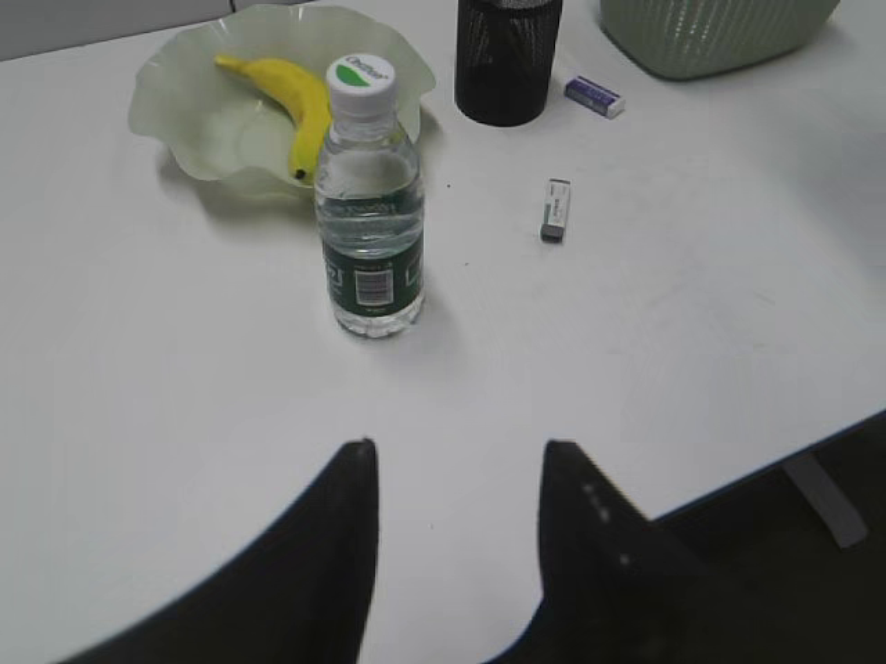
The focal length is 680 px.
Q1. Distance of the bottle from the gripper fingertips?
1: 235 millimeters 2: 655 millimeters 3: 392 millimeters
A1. 1: 235 millimeters

